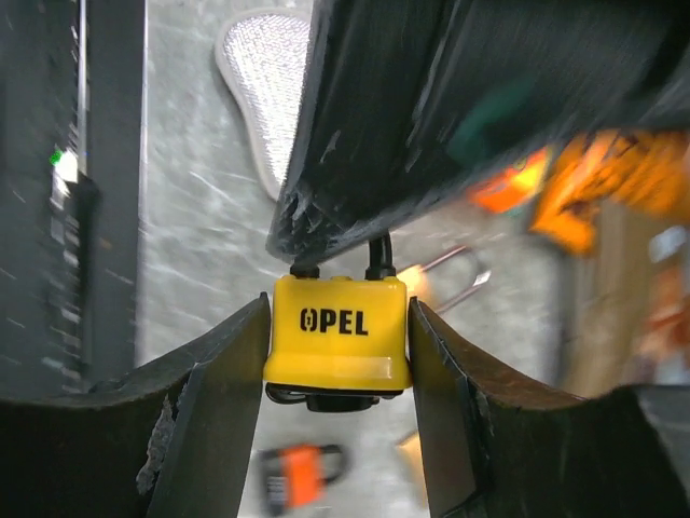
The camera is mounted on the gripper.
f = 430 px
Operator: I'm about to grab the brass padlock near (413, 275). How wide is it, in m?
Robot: 0.048 metres
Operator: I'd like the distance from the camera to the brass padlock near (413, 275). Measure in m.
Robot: 0.360 metres
